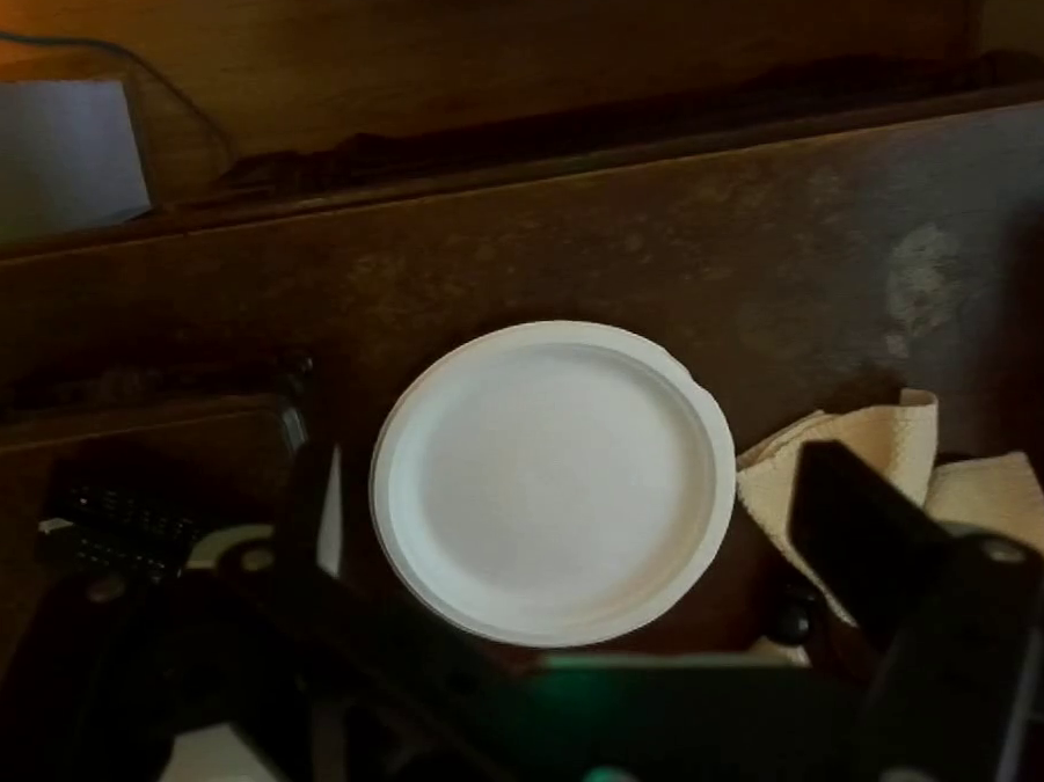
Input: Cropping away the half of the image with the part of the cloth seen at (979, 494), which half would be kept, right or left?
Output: left
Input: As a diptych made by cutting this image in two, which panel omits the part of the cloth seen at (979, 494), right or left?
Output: left
